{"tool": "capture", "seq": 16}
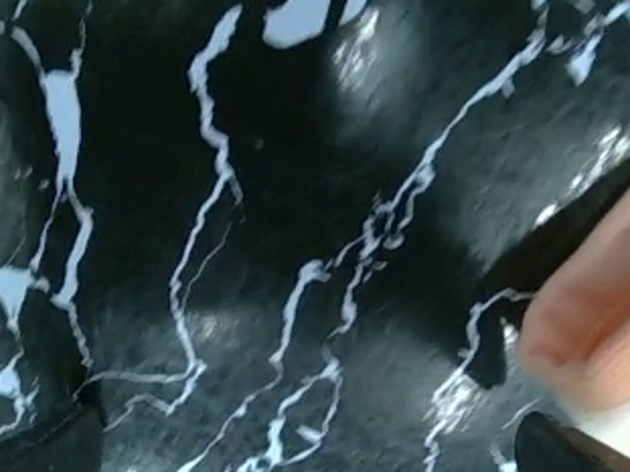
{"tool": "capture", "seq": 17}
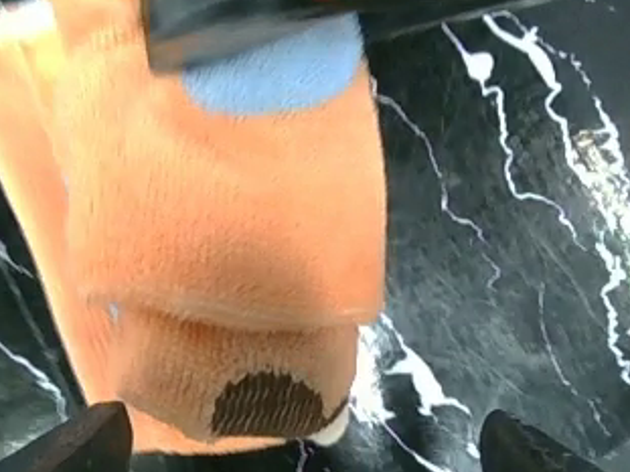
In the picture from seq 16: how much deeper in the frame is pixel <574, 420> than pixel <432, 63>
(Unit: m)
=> 0.031
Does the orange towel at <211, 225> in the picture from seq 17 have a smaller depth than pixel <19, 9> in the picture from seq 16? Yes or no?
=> no
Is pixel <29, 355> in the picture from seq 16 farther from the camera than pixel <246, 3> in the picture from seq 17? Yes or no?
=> yes
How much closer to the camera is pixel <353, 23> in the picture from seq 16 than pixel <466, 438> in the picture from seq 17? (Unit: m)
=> 0.069
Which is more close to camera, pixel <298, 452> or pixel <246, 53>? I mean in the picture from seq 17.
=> pixel <246, 53>
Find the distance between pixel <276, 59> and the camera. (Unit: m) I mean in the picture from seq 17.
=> 0.139
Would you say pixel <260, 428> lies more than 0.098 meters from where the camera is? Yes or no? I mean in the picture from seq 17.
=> yes
